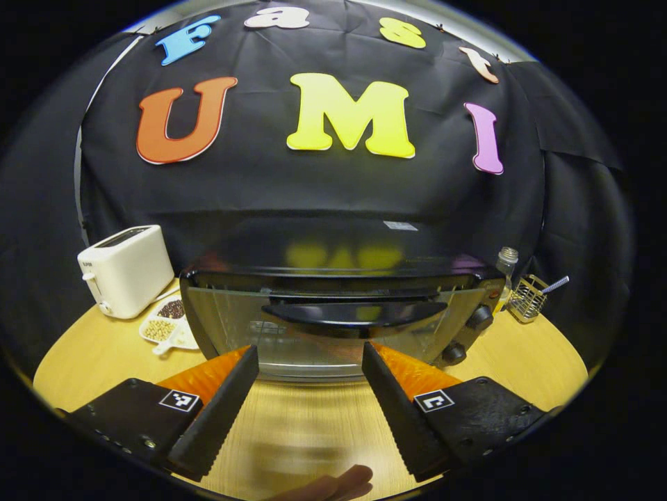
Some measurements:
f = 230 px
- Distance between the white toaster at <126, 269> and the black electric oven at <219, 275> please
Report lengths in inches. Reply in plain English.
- Around 12.8 inches.
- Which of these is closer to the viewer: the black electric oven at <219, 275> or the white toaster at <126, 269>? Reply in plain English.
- The black electric oven is closer.
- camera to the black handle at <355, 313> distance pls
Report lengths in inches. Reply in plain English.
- Roughly 6.3 inches from the viewpoint.
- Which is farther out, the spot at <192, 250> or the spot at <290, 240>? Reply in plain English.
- The spot at <192, 250>.
